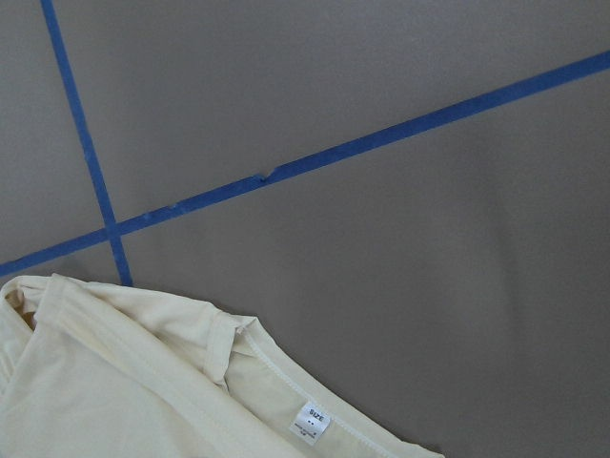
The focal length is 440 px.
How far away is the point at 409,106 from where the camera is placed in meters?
0.281

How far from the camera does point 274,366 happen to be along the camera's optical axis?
0.302 m

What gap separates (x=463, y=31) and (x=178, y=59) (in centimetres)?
19.6

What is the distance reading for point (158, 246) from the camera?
0.326m

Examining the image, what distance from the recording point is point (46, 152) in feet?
1.147

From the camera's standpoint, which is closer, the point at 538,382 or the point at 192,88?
the point at 538,382

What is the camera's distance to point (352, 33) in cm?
28.9

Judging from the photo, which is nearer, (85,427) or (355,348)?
(355,348)

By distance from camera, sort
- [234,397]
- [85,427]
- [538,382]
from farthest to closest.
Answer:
[85,427]
[234,397]
[538,382]

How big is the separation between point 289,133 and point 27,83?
22.5 centimetres

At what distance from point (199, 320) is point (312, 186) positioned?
0.404 feet

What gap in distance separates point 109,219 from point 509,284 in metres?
0.285

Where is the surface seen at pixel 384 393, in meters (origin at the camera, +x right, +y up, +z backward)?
(0.052, -0.109, -0.290)

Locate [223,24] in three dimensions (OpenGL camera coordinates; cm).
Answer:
(-5.8, 14.4, -31.1)

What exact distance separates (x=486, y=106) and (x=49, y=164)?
0.325 m

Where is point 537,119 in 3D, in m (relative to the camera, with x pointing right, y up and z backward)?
(0.138, 0.065, -0.264)

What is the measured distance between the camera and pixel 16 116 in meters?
0.356

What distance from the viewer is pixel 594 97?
0.842 feet

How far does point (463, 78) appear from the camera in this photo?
273 mm

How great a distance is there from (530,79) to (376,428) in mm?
239

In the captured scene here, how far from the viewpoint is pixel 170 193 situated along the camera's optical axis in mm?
323

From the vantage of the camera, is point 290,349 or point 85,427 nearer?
point 290,349

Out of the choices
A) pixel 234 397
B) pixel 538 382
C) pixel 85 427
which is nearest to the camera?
pixel 538 382
